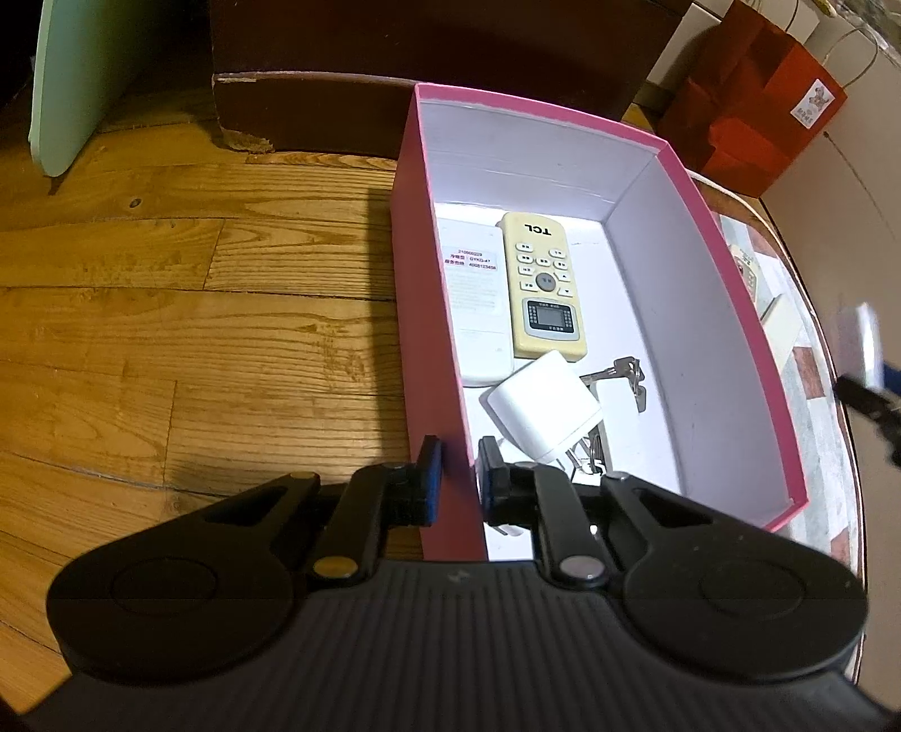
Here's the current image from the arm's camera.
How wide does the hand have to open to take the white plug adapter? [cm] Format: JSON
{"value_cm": 5.8}

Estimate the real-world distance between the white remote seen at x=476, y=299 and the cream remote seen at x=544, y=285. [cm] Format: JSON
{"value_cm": 5.4}

